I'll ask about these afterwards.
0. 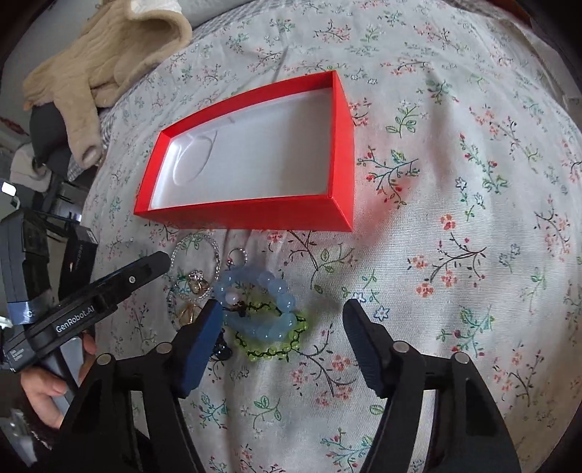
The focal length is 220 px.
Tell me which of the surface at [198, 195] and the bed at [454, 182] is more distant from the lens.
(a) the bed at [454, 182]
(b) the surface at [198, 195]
b
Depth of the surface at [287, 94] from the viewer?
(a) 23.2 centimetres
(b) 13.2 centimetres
b
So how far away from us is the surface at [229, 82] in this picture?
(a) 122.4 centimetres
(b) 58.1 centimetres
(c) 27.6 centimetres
c
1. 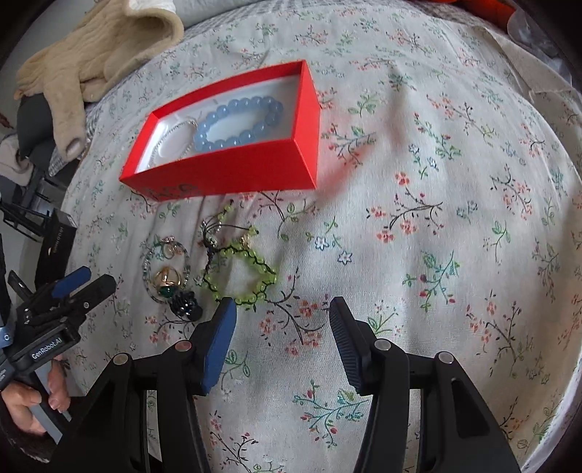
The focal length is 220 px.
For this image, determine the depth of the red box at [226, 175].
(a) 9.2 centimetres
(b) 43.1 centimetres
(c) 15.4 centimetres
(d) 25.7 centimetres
c
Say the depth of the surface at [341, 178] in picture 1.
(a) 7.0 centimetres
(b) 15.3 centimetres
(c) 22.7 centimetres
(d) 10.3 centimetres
b
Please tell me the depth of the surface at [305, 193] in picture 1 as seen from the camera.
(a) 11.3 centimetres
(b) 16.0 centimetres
b
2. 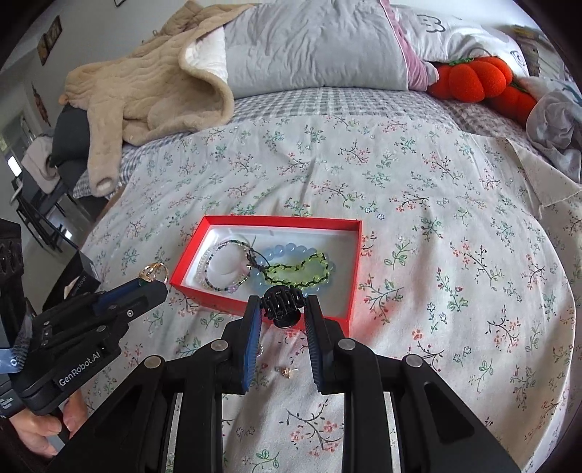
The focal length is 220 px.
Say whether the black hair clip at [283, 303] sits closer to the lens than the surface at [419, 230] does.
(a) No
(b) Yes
b
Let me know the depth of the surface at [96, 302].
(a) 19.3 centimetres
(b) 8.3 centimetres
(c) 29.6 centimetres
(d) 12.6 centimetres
d
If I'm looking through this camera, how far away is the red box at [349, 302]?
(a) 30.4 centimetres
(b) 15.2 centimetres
b
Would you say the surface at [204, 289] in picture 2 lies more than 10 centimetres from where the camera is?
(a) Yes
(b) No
a
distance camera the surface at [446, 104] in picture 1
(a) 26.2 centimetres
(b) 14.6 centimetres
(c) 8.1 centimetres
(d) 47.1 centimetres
b
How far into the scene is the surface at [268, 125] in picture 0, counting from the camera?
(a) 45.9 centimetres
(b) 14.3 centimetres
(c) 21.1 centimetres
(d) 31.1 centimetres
b
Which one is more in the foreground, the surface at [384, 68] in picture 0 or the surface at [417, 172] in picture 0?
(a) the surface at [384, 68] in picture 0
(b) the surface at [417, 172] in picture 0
b
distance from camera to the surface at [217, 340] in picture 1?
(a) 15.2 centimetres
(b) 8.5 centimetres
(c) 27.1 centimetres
b
